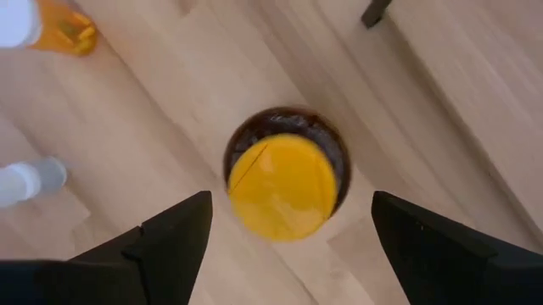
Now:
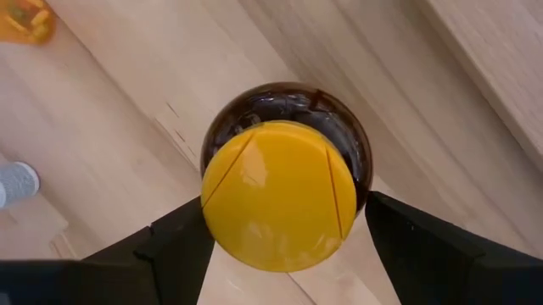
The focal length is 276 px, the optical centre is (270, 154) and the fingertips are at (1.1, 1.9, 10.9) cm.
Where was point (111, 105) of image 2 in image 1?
[141, 111]
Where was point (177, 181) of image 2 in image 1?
[192, 180]
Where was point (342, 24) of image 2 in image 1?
[341, 52]
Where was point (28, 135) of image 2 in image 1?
[61, 132]
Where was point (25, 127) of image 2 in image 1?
[60, 125]
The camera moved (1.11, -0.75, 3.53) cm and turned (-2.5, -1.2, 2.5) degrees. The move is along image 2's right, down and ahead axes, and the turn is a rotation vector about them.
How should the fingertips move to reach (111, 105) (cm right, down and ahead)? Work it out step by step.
Same point in image 1: (141, 111)
Lens distortion: small
Without the rotation = (141, 111) rotated by (2.5, 1.2, -2.5) degrees = (145, 105)
Disparity in x = 145 − 111 = 34 px
Pixels from centre = 145 − 270 = -125 px
Depth = (focal length × move right − pixels from centre × move ahead) / disparity = (276 × 1.11 − (-125) × 3.53) / 34 = (306.36 − (-441.25)) / 34 = 747.61 / 34 = 22.0 cm
Right of the camera ≈ -12.8 cm
Down from the camera ≈ -4.0 cm
From the fingertips = (right, down, depth) − fingertips = (-12.8, -4.0, 22.0) − (1.1, 1.9, 10.9) = (-13.9, -5.9, 11.1) cm
Between the fingers? no
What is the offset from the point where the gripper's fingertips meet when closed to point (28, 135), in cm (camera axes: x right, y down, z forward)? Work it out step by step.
Same point in image 1: (61, 132)
Lens distortion: small
Without the rotation = (61, 132) rotated by (2.5, 1.2, -2.5) degrees = (68, 129)
Disparity in x = 68 − 28 = 40 px
Pixels from centre = 68 − 270 = -202 px
Depth = (focal length × move right − pixels from centre × move ahead) / disparity = (276 × 1.11 − (-202) × 3.53) / 40 = (306.36 − (-713.06)) / 40 = 1019.42 / 40 = 25.5 cm
Right of the camera ≈ -22.6 cm
Down from the camera ≈ -1.8 cm
From the fingertips = (right, down, depth) − fingertips = (-22.6, -1.8, 25.5) − (1.1, 1.9, 10.9) = (-23.7, -3.7, 14.6) cm
Between the fingers? no
